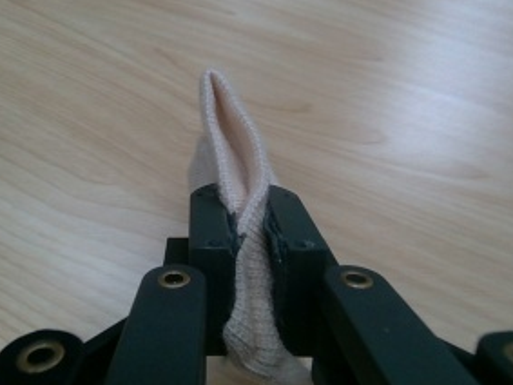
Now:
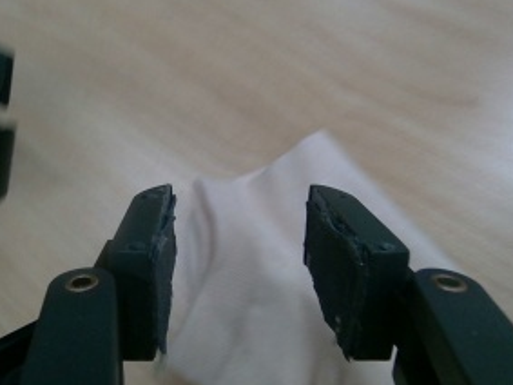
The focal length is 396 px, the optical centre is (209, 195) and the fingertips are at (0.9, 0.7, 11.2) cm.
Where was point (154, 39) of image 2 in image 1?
[5, 80]
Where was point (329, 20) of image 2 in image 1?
[175, 45]
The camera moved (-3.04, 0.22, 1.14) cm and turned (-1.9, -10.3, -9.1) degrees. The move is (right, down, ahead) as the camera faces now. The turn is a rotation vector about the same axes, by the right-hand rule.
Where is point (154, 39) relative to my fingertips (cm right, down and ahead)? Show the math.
Match in image 1: (5, 80)
Lens distortion: small
Without the rotation = (5, 80) rotated by (1.9, 10.3, 9.1) degrees = (106, 50)
Parallax in x = 106 - 154 = -48 px
Pixels from centre = 106 - 209 = -103 px
Depth = (focal length * move right - pixels from centre * move ahead) / parallax = (396 * (-3.04) - (-103) * 1.14) / (-48) = (-1203.84 - (-117.42)) / (-48) = -1086.42 / (-48) = 22.6 cm
Right of the camera = (x - centre x) * depth / focal length = (154 - 209) * 22.6 / 396 = -3.1 cm
Down from the camera = (y - centre y) * depth / focal length = (39 - 195) * 22.6 / 396 = -8.9 cm
Offset = (right, down, depth) - fingertips = (-3.1, -8.9, 22.6) - (0.9, 0.7, 11.2) = (-4.0, -9.6, 11.4) cm
Is that point where the fingertips would close? no
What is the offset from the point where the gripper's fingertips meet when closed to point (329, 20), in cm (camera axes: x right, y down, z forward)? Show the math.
Match in image 1: (175, 45)
Lens distortion: small
Without the rotation = (175, 45) rotated by (1.9, 10.3, 9.1) degrees = (272, 31)
Parallax in x = 272 - 329 = -57 px
Pixels from centre = 272 - 209 = 63 px
Depth = (focal length * move right - pixels from centre * move ahead) / parallax = (396 * (-3.04) - 63 * 1.14) / (-57) = (-1203.84 - 71.82) / (-57) = -1275.66 / (-57) = 22.4 cm
Right of the camera = (x - centre x) * depth / focal length = (329 - 209) * 22.4 / 396 = 6.8 cm
Down from the camera = (y - centre y) * depth / focal length = (20 - 195) * 22.4 / 396 = -9.9 cm
Offset = (right, down, depth) - fingertips = (6.8, -9.9, 22.4) - (0.9, 0.7, 11.2) = (5.9, -10.6, 11.2) cm
Is that point where the fingertips would close? no
